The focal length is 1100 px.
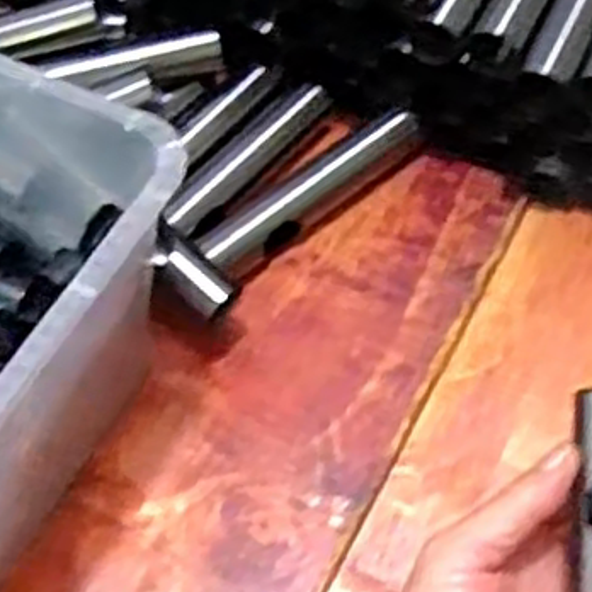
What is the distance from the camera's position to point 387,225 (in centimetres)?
55.1

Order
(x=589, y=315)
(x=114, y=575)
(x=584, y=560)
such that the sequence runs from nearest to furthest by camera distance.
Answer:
(x=584, y=560) → (x=114, y=575) → (x=589, y=315)

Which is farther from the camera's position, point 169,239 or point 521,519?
point 169,239

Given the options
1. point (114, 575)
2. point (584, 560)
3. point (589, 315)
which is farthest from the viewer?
point (589, 315)

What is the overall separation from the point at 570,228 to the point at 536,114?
0.221 feet

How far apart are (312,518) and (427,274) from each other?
5.24 inches

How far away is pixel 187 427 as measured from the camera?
49.5 centimetres

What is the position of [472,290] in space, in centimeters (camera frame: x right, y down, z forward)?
(8.5, -0.3, 52.8)

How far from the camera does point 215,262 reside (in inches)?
20.34

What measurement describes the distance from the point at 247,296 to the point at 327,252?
0.153 ft

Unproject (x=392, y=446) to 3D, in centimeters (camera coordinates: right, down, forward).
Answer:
(4.2, 6.6, 48.8)

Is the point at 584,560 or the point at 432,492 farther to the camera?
the point at 432,492

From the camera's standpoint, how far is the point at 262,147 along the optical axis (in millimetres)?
560

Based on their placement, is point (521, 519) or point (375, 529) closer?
point (521, 519)

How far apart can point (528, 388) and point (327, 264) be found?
11.4cm

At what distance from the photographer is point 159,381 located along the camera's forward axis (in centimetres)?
50.8

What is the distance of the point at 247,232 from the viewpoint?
530 mm

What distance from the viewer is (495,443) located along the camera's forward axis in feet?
1.598

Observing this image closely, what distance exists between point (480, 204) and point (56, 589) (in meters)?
0.269

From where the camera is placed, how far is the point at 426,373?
50.7 centimetres

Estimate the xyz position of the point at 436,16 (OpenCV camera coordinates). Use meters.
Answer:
(0.064, -0.128, 0.497)

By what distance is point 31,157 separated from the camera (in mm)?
482

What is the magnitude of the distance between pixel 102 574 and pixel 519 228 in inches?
10.02
